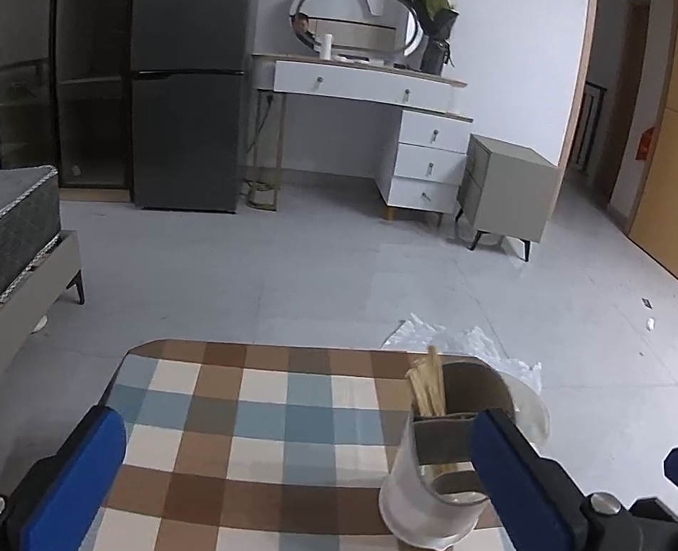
Depth to the spot at <359, 161>, please.
Answer:
approx. 239 cm
From the camera's point of view, which is nearer: the spot at <374, 321> or the spot at <486, 17>?
Answer:
the spot at <374, 321>
Estimate the camera's range to the spot at <283, 501>.
Answer:
approx. 42 cm
Let me know how far beyond the spot at <567, 370> the spot at <619, 237> sits along the viewing direction.
Answer:
approx. 140 cm
What distance separates the spot at <188, 436> from the camera?
Answer:
approx. 48 cm
how far the spot at <283, 501> from the spot at <359, 161>
Answer:
approx. 216 cm
